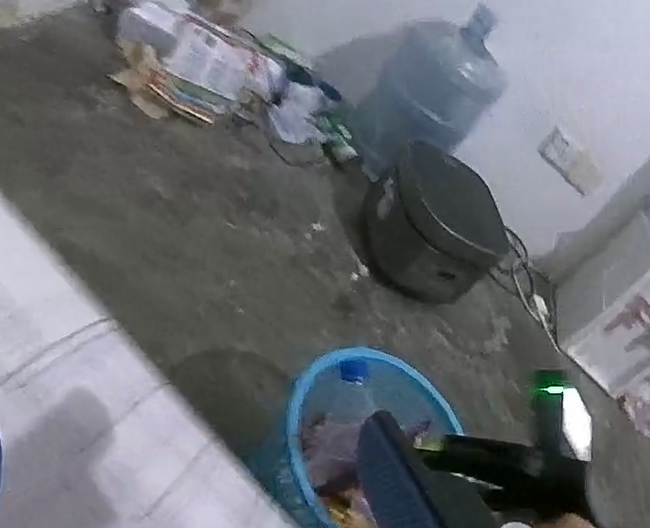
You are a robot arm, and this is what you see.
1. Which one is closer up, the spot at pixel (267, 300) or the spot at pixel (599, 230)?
The spot at pixel (267, 300)
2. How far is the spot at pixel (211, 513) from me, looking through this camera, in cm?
Roughly 18.2 cm
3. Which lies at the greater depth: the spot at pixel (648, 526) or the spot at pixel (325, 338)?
The spot at pixel (648, 526)
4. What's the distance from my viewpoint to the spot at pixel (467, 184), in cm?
Roughly 116.6 cm
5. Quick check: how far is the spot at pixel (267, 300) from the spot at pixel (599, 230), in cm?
Roughly 102.8 cm
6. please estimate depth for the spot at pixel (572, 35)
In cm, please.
Roughly 124.5 cm
